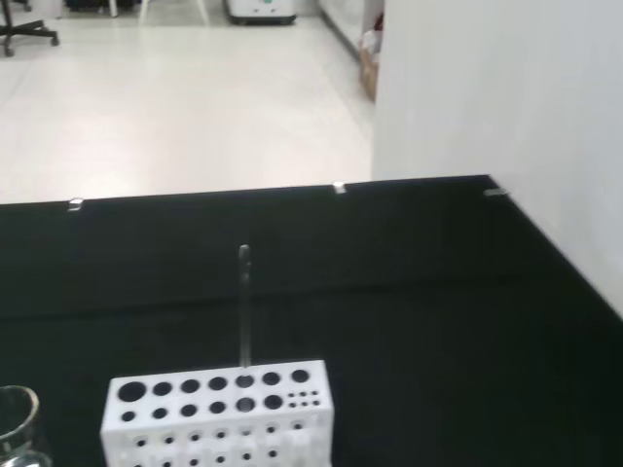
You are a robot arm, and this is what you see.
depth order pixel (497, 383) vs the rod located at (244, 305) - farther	Pixel (497, 383)
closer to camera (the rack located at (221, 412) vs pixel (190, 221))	The rack located at (221, 412)
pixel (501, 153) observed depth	122.6cm
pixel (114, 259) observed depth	97.0cm
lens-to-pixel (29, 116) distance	312.7cm
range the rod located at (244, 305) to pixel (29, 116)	297.2cm
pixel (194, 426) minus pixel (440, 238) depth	-46.5cm
